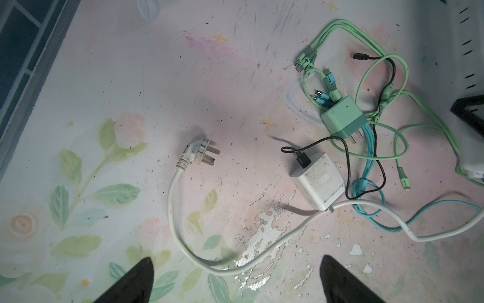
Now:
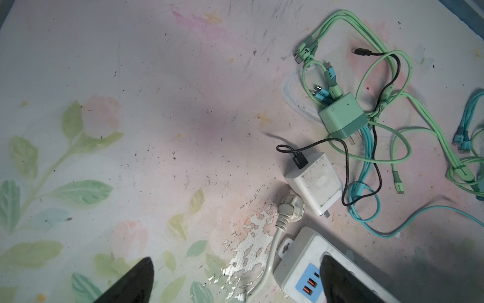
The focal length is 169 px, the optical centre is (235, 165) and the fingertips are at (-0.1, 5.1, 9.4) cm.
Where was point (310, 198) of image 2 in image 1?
[313, 194]
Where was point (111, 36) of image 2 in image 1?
[136, 62]
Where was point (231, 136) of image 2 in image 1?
[240, 141]
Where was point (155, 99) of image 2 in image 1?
[173, 113]
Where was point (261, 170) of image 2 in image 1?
[267, 171]
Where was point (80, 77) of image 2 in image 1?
[112, 99]
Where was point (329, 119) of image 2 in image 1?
[330, 121]
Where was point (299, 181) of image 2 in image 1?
[302, 179]
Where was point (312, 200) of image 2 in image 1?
[316, 196]
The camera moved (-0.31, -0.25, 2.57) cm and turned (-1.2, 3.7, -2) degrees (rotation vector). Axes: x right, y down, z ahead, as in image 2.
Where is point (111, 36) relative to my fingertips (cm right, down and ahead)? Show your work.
Match in image 1: (136, 62)
Lens distortion: small
Corrected for the turn = (136, 62) rotated by (1.2, -3.7, 2) degrees = (123, 49)
Parallax in y = 49 - 36 = 13 px
Pixels from centre = 49 - 165 = -116 px
Depth = (focal length · move down - pixels from centre · move ahead) / parallax = (169 · (-0.25) - (-116) · 2.57) / 13 = (-42.25 - (-298.12)) / 13 = 255.87 / 13 = 19.7 cm
Right of the camera ≈ -14.4 cm
Down from the camera ≈ -14.1 cm
From the fingertips = (right, down, depth) - fingertips = (-14.4, -14.1, 19.7) - (-0.1, 5.1, 9.4) = (-14.3, -19.2, 10.3) cm
If I closed now, would that point be between the fingertips? no
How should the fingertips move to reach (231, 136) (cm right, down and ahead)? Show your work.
Match in image 1: (240, 141)
Lens distortion: small
Corrected for the turn = (240, 141) rotated by (1.2, -3.7, 2) degrees = (230, 137)
Parallax in x = 230 - 231 = -1 px, too small to triangulate
Depth ≈ 22.1 cm
Right of the camera ≈ -0.5 cm
Down from the camera ≈ -3.5 cm
From the fingertips = (right, down, depth) - fingertips = (-0.5, -3.5, 22.1) - (-0.1, 5.1, 9.4) = (-0.4, -8.6, 12.7) cm
If I closed now, would that point be between the fingertips? no
